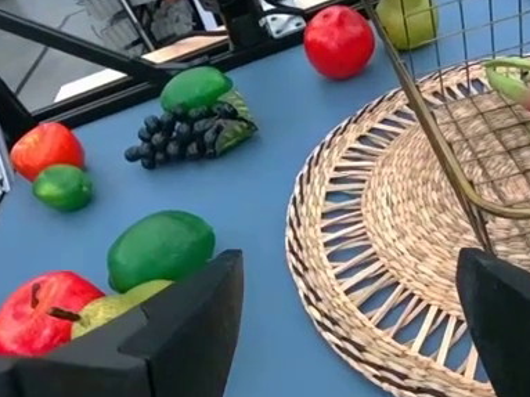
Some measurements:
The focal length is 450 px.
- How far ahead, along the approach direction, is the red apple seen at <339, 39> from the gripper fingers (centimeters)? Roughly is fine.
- 41cm along the approach axis.
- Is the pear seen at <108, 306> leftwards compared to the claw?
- yes
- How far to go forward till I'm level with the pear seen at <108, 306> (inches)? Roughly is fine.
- Approx. 5in.
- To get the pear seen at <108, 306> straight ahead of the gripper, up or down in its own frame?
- Go down.
